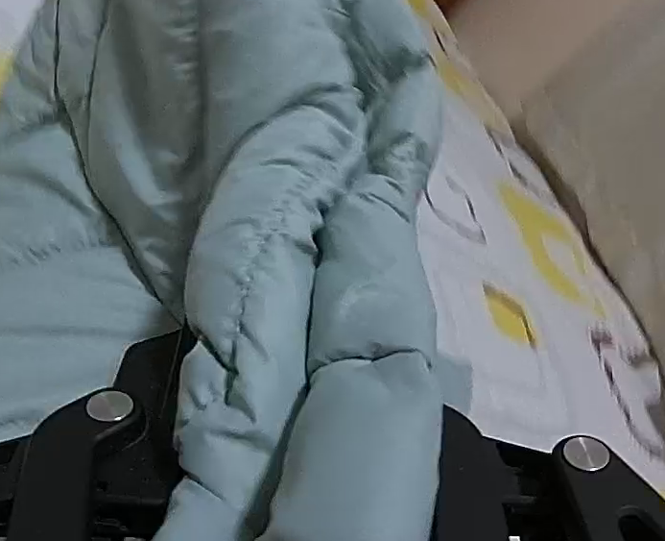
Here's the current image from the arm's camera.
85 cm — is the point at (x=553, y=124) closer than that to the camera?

no

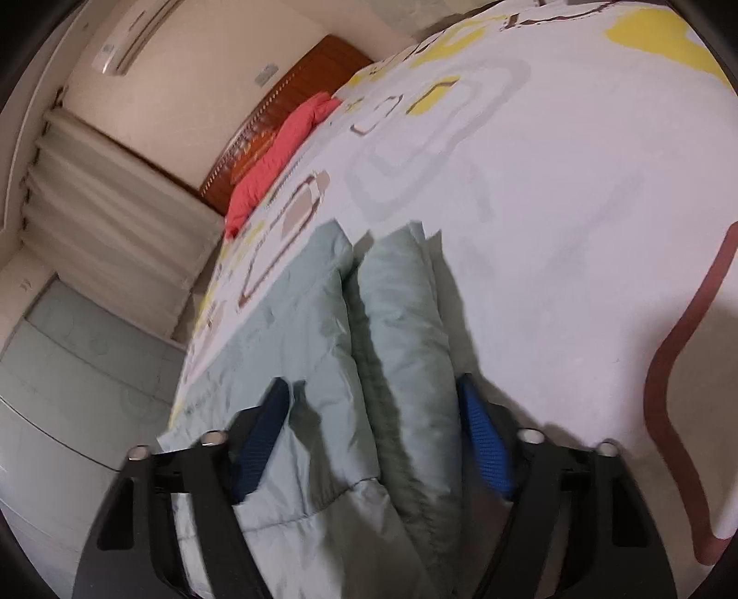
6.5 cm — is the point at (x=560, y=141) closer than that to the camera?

no

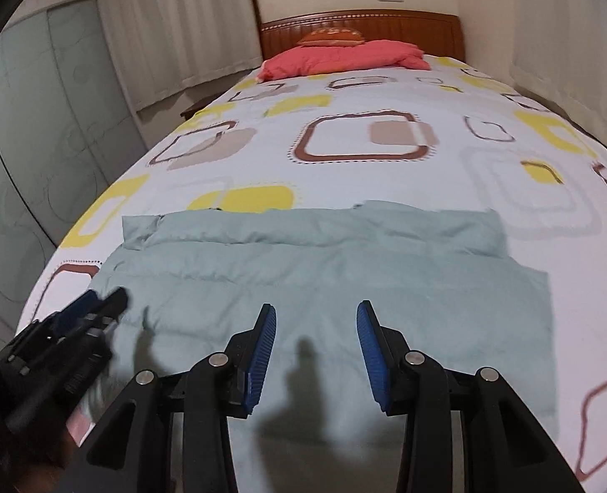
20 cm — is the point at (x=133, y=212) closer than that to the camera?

no

